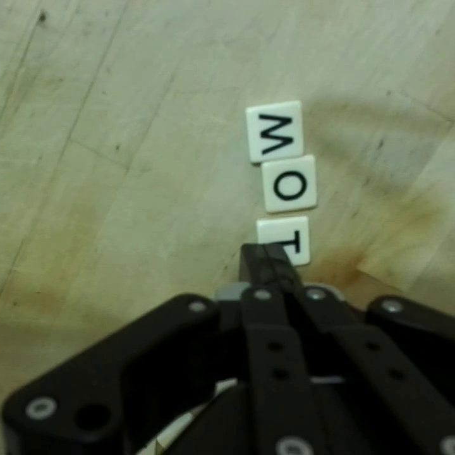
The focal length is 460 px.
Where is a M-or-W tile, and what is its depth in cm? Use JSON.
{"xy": [275, 132], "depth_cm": 15.9}
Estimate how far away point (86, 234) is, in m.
0.172
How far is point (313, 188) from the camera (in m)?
0.166
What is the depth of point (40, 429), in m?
0.081
